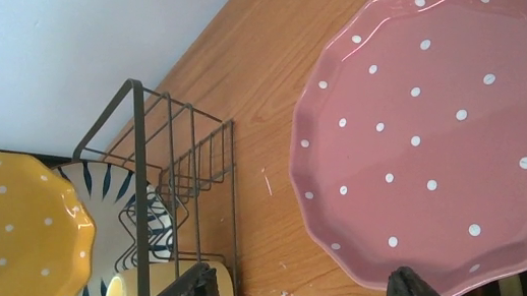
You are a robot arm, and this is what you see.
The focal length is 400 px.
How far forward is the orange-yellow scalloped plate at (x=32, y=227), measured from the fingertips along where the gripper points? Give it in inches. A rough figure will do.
10

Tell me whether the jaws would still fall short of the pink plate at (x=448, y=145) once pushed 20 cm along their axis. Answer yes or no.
No.

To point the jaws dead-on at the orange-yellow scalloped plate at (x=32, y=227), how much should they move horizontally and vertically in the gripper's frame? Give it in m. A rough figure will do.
0.28 to the left, 0.19 down

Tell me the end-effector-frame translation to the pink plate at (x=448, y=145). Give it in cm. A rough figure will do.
9 to the right, 4 down, 14 forward

